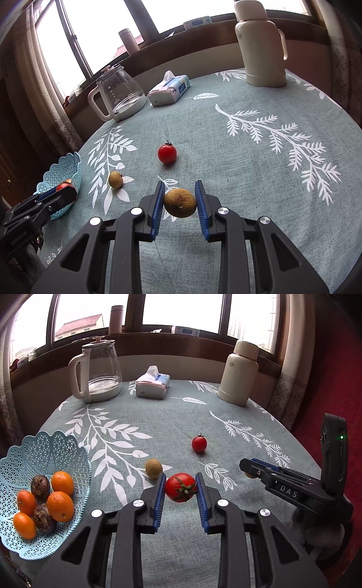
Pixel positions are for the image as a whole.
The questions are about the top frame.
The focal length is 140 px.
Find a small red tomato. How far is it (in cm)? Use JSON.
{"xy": [167, 154], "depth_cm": 20.5}
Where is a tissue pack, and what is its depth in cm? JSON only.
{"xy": [168, 90], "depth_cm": 36.8}
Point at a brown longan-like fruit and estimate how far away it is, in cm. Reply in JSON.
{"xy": [180, 202], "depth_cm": 10.6}
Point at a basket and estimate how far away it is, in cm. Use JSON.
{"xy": [68, 168], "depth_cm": 30.4}
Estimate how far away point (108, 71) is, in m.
0.377
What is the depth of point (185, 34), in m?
0.458
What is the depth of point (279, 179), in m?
0.125
